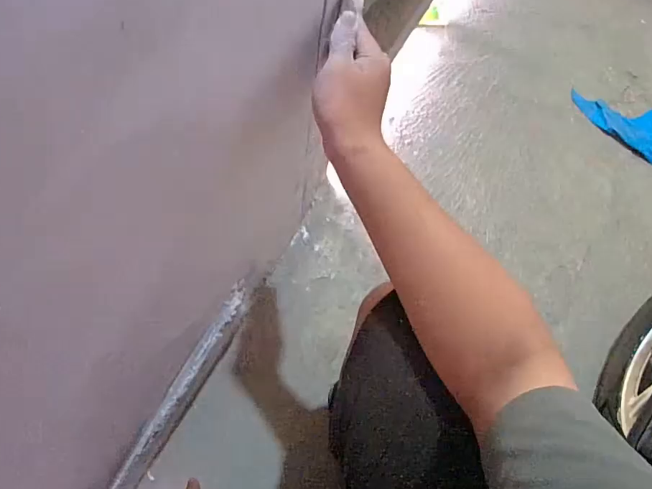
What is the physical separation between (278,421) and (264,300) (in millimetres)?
220

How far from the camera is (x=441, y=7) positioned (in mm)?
1050

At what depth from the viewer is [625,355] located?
742mm

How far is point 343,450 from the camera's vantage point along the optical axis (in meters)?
0.429

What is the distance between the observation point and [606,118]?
1013 millimetres

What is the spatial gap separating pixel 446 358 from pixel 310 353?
0.470 m

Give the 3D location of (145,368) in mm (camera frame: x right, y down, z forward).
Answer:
(-233, 161, 525)

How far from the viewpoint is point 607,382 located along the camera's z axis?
754mm

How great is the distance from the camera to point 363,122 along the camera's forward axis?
13.62 inches

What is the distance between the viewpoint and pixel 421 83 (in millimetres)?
979

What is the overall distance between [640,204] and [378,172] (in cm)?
97.5

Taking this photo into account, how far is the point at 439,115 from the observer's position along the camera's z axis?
0.953 m

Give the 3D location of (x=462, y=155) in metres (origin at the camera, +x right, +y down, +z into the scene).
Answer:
(0.297, -0.193, 0.917)

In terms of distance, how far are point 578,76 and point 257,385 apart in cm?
115.1

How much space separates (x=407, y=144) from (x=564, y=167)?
399 millimetres

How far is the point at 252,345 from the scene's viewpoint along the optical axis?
76.5 cm

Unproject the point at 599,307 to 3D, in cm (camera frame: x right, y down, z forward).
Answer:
(60.6, 14.3, 84.4)
